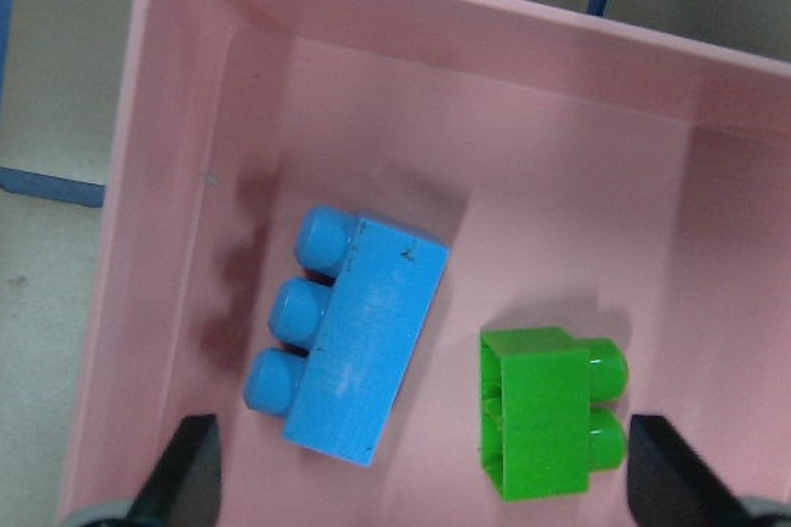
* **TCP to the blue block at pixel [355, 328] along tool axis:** 11.6 cm.
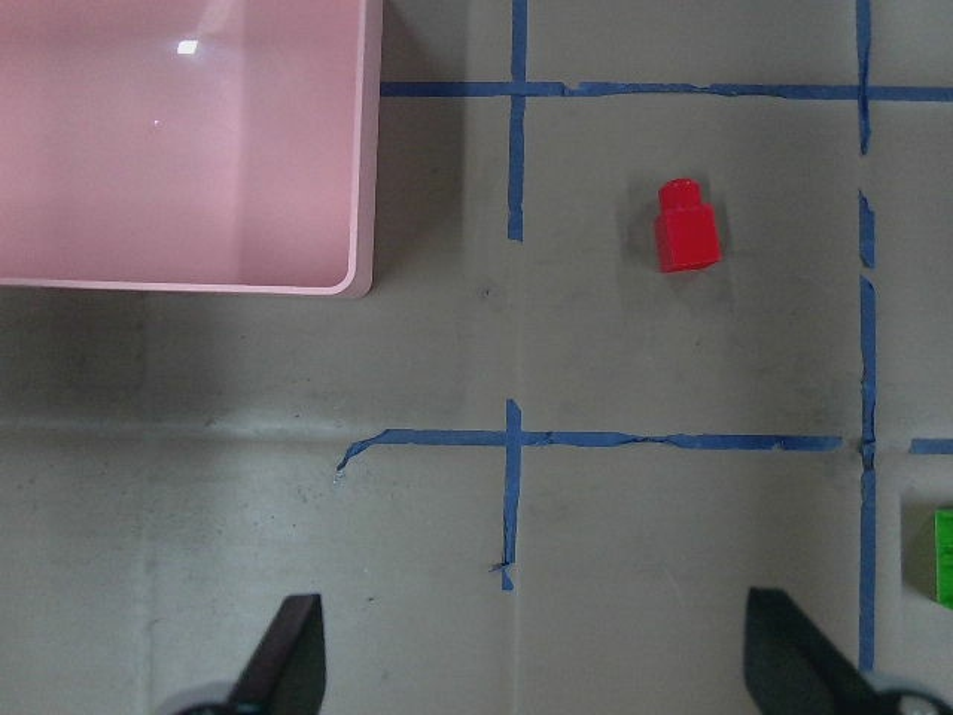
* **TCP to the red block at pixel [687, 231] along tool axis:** 29.1 cm.
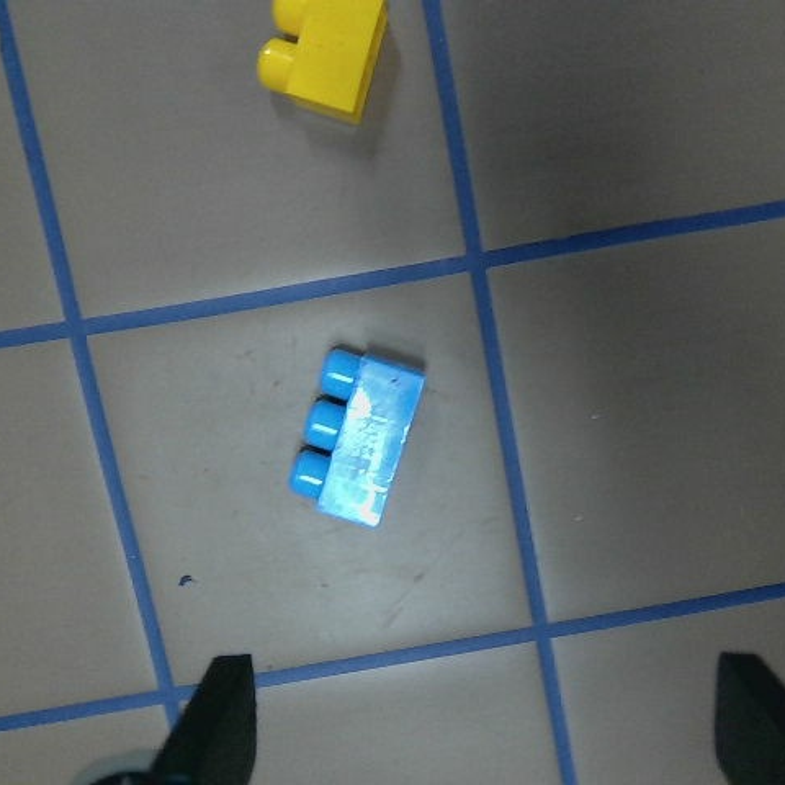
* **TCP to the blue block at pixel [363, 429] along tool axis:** 26.8 cm.
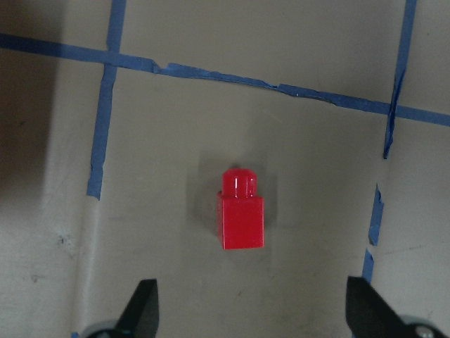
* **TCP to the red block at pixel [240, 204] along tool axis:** 7.8 cm.
